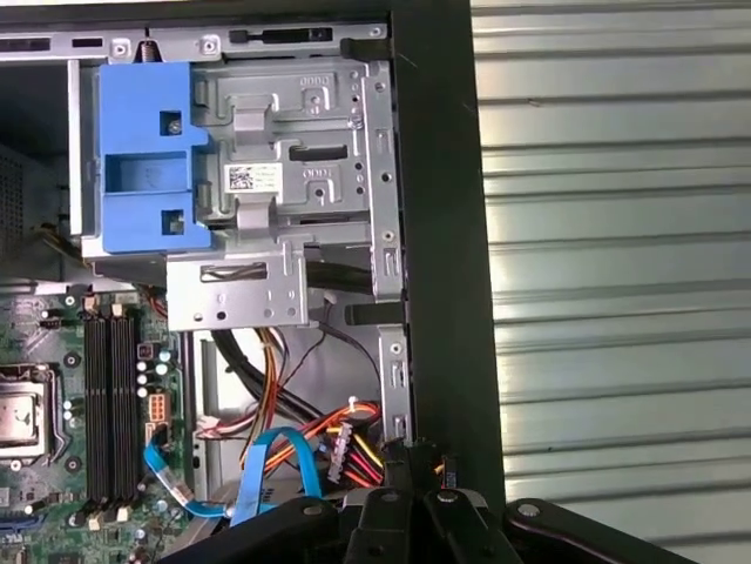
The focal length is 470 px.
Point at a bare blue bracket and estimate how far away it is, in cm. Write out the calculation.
Location: (149, 141)
Opposite edges: (151, 64), (158, 251)
Apparent span = √((158 - 151)² + (251 - 64)²) = 187 px
Physical span ≈ 8.1 cm
Depth = focal length · physical span / apparent span = 470 · 8.1 / 187 = 20.4 cm
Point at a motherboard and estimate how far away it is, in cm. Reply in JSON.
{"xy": [92, 373], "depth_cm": 33.3}
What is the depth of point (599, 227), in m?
0.379
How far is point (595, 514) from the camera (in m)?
0.366
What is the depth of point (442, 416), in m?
0.191
